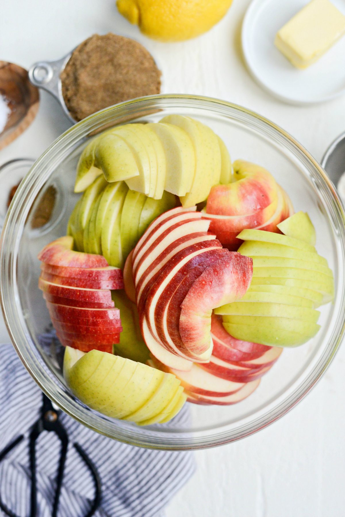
Out of the fanned apple slices at pixel column 183, row 286 and the red apple slice at pixel column 212, row 298, the one that is bigger in person is the fanned apple slices.
Judging by eye, the red apple slice at pixel column 212, row 298 is 40.9 cm from the camera.
The real-world width of the fanned apple slices at pixel column 183, row 286 is close to 7.5 cm.
At its longest, the green apple slice at pixel column 269, row 310 measures roughly 7.2 cm.
